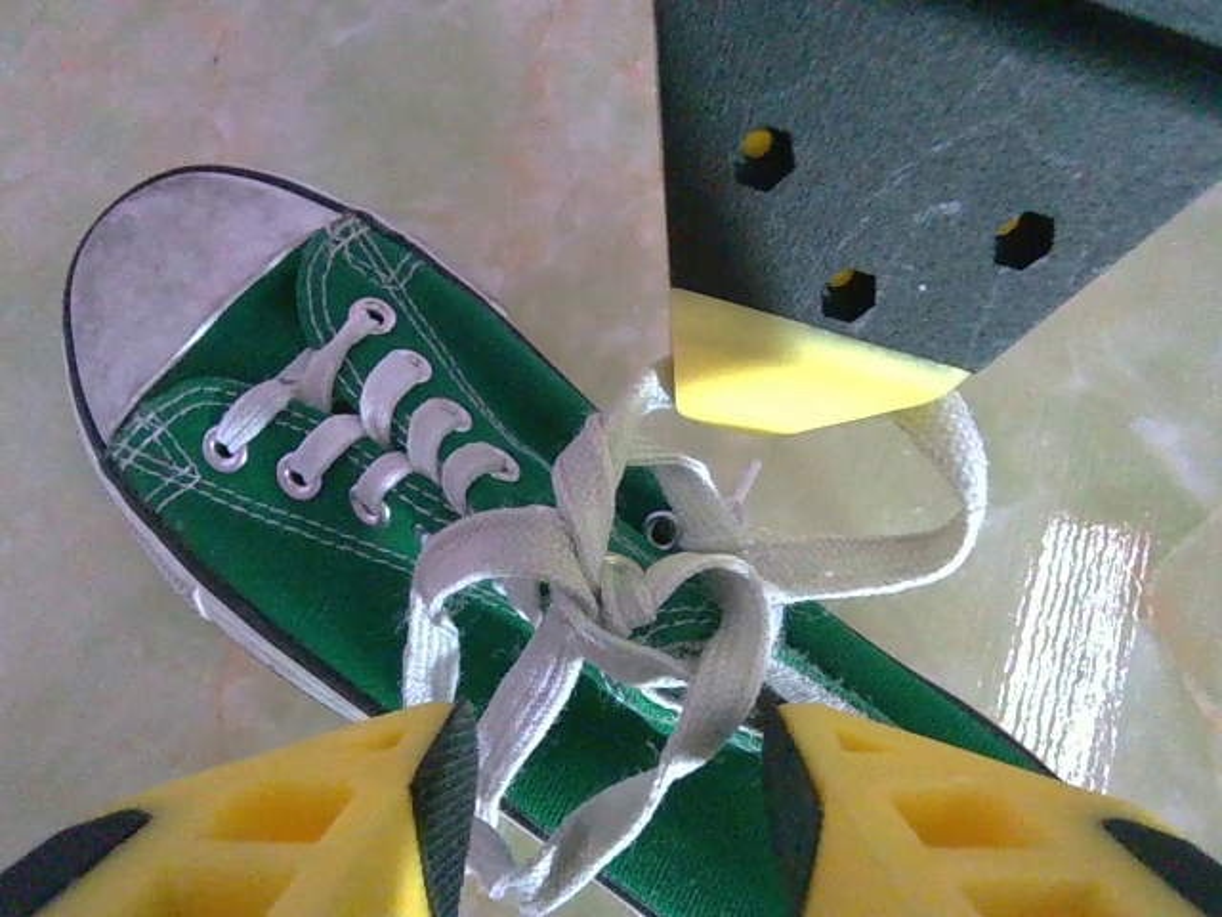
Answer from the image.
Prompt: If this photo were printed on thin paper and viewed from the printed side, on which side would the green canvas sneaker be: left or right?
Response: left

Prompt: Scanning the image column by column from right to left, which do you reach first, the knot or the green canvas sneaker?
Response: the knot

